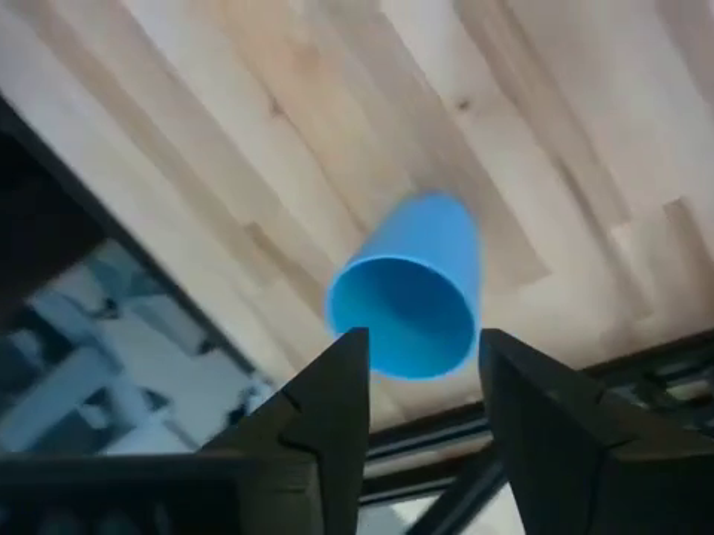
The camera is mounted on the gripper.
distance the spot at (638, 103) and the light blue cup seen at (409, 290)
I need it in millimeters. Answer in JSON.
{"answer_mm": 163}
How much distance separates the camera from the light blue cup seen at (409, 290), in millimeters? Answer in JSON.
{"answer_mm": 303}
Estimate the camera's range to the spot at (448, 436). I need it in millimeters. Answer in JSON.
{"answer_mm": 381}
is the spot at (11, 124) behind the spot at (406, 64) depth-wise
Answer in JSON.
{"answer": true}
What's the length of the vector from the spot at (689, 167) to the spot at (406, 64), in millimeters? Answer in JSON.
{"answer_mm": 163}
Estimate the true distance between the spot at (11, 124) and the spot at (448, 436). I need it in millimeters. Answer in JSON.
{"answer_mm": 414}
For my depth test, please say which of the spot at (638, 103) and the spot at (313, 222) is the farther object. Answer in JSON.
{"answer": "spot at (313, 222)"}
